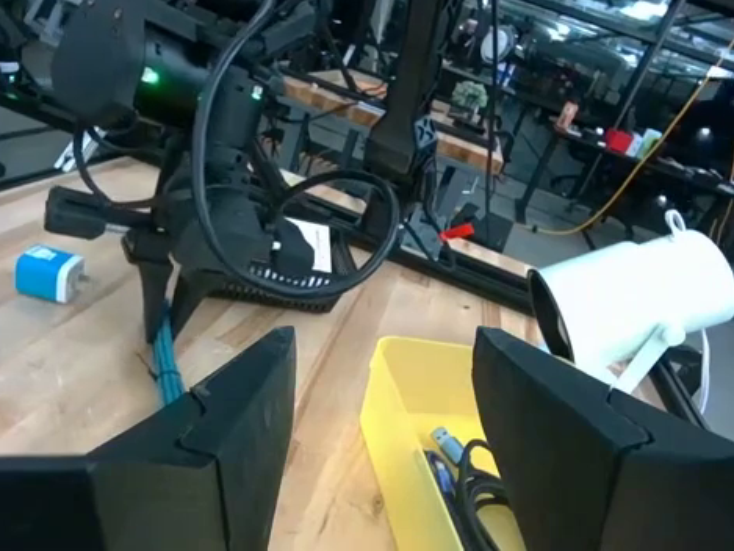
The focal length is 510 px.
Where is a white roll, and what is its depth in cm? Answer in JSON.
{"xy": [633, 301], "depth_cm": 43.8}
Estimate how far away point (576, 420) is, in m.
0.066
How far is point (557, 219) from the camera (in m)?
4.348
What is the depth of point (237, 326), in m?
0.442
